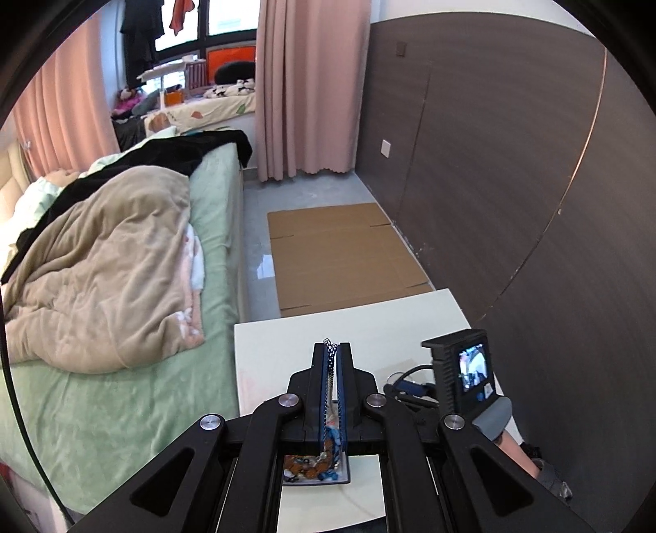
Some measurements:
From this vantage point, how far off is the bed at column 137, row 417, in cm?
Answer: 29.2 cm
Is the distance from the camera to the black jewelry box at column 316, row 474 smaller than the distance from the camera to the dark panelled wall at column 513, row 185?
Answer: yes
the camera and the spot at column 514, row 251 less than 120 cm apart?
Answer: yes
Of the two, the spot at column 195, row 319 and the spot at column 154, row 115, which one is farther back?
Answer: the spot at column 154, row 115
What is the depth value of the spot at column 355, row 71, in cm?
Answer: 112.0 cm
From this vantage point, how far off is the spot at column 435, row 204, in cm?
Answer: 100.0 cm
